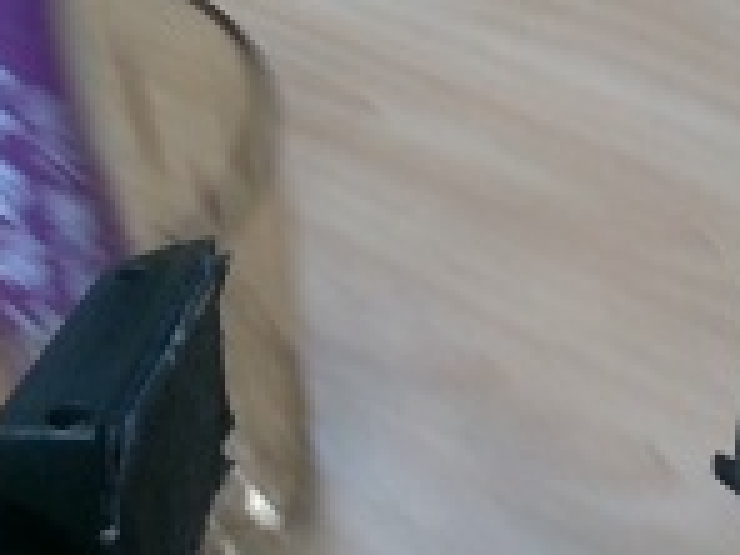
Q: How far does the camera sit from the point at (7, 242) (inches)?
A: 6.3
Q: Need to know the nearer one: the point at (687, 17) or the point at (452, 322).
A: point at (452, 322)
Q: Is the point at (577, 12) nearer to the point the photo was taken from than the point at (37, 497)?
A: No
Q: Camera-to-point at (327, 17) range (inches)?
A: 13.0
